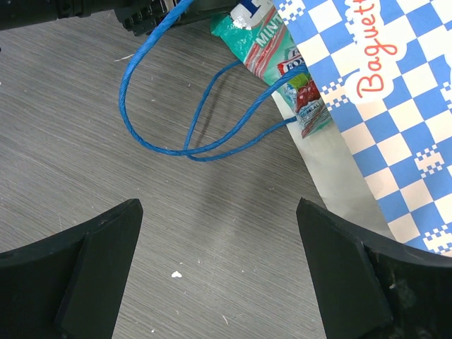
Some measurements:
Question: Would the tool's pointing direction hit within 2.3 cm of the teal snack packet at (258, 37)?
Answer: Nope

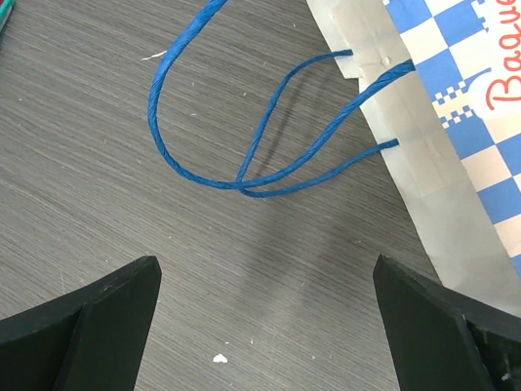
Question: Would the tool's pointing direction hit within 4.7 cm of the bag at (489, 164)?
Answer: Nope

